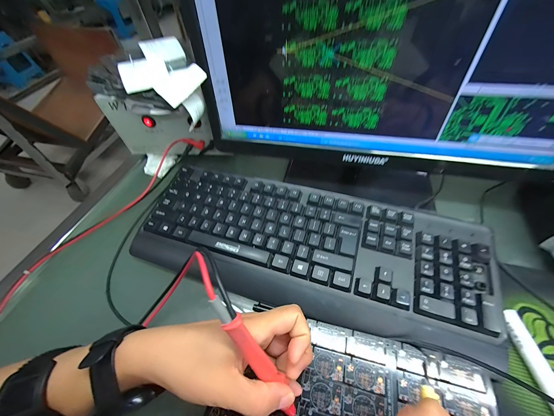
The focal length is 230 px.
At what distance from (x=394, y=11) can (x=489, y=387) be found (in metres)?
0.35

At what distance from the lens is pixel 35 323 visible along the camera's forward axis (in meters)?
0.32

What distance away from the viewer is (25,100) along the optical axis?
1177 mm

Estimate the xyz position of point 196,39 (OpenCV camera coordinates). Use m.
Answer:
(-0.093, -0.194, 0.267)

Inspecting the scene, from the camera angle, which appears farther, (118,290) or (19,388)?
(118,290)

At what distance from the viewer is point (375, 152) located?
1.002 ft

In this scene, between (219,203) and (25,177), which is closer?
(219,203)

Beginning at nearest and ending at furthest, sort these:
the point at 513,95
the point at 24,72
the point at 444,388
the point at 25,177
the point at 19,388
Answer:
the point at 19,388 → the point at 444,388 → the point at 513,95 → the point at 25,177 → the point at 24,72

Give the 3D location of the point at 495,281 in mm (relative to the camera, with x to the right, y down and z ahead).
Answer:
(235, 79, 251)

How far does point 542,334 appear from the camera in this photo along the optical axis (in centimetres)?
24.3

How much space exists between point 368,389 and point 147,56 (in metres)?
0.49

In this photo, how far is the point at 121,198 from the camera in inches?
17.32

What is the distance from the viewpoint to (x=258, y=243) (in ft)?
0.97

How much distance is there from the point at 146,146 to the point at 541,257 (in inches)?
24.47

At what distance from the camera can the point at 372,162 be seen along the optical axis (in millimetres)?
313

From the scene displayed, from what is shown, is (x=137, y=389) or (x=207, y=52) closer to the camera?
(x=137, y=389)

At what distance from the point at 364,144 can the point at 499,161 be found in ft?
0.52

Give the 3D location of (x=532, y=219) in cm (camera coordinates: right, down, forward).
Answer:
(34.4, 1.6, 31.4)

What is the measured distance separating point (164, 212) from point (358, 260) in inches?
10.64

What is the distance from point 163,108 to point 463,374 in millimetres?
452

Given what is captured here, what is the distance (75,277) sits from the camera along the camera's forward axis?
0.35 m

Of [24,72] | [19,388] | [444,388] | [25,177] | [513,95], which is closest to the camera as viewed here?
[19,388]

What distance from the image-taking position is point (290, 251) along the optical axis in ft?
0.94
